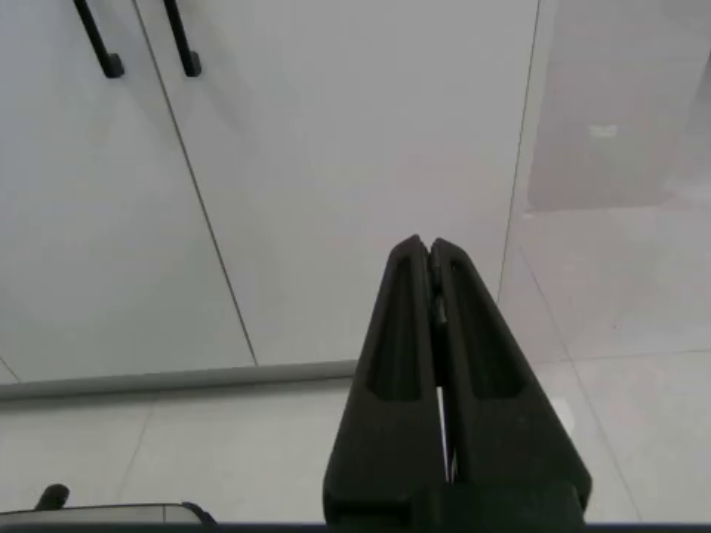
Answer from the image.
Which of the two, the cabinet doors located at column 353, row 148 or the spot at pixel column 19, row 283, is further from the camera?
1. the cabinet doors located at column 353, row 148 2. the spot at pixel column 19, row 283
2. the spot at pixel column 19, row 283
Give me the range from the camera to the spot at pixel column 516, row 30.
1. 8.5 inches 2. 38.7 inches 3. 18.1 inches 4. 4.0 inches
3. 18.1 inches
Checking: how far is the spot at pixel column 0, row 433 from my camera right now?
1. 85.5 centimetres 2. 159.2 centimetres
1. 85.5 centimetres
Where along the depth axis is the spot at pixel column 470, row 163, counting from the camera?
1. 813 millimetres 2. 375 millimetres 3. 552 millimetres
3. 552 millimetres
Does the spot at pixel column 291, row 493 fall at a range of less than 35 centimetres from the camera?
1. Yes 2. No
2. No
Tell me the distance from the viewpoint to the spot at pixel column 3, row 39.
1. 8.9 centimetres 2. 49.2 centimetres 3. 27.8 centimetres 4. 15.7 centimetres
2. 49.2 centimetres
